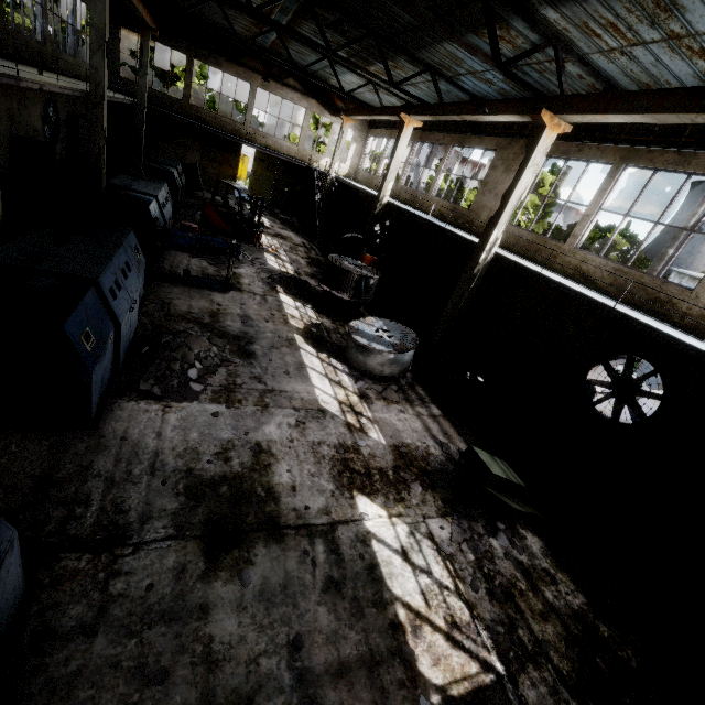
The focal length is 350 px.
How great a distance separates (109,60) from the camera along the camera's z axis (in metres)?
22.0

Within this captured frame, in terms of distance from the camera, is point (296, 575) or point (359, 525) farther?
point (359, 525)

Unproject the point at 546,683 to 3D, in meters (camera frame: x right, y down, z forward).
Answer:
(2.51, 4.27, 4.55)

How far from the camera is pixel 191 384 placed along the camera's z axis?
719 centimetres

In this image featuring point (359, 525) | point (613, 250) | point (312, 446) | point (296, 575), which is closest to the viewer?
point (296, 575)

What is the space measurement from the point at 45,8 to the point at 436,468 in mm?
23166

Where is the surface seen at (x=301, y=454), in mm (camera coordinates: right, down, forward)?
(-953, 1896, 6559)

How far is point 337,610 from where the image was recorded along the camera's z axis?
14.6ft

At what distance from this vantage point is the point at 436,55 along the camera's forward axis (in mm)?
13734

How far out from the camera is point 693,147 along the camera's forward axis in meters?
9.14

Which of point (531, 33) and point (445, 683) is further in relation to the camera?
point (531, 33)

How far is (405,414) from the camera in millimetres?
8914

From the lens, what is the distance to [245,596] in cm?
426

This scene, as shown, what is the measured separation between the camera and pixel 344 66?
64.7ft

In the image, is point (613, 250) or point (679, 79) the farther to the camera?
point (613, 250)

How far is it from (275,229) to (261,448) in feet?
62.6

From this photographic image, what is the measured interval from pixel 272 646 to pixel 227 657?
1.58ft

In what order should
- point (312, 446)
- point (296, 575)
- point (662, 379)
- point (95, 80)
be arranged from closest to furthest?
point (296, 575), point (312, 446), point (662, 379), point (95, 80)

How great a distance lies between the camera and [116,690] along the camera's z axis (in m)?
3.26

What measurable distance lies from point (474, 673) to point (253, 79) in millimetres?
31835

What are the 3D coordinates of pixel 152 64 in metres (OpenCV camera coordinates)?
(-13.85, -19.96, 24.42)

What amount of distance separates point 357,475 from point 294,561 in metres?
2.05

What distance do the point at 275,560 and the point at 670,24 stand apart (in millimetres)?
12819
